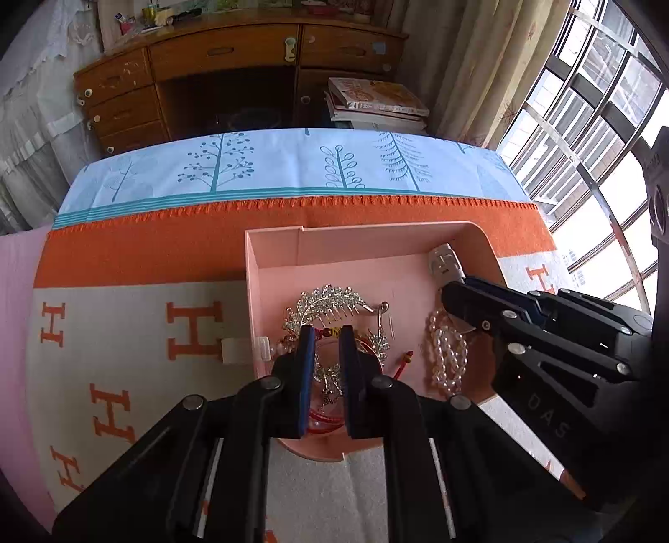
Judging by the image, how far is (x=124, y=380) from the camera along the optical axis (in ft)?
0.406

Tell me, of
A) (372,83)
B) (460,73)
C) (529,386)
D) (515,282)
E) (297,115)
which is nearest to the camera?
(529,386)

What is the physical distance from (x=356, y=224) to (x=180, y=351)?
163 mm

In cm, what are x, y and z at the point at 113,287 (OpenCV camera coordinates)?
(-17.2, 1.9, 15.2)

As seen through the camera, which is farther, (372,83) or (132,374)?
(372,83)

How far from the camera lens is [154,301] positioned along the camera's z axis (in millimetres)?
155

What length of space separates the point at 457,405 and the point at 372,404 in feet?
0.088

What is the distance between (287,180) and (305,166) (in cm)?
2.5

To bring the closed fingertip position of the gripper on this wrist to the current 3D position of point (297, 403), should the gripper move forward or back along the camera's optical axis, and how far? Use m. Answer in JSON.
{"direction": "back", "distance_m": 0.062}

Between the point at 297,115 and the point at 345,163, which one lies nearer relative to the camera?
the point at 345,163

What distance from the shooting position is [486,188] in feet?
0.866

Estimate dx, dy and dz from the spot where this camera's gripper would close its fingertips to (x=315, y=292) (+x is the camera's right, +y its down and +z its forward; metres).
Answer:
(-0.008, -0.016, 0.037)

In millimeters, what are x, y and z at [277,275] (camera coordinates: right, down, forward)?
(-35, 9, 175)

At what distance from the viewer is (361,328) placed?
0.537 ft

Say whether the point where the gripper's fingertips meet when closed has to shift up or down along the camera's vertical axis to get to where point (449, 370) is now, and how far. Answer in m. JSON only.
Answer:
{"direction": "down", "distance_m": 0.039}

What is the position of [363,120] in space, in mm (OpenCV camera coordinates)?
(83, -339, 545)

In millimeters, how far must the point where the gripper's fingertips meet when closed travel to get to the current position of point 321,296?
37

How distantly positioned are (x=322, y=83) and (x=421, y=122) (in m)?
0.352

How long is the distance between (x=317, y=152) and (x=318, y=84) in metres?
0.630

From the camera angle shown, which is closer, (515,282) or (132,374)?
(132,374)

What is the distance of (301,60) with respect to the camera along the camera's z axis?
593 mm

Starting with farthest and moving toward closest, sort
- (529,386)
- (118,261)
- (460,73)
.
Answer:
(460,73)
(118,261)
(529,386)

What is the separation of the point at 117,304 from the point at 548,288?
0.409 m

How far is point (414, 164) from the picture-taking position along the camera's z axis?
0.857 ft

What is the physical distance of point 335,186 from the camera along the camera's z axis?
22.6cm

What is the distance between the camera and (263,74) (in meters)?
0.628

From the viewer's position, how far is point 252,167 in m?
0.226
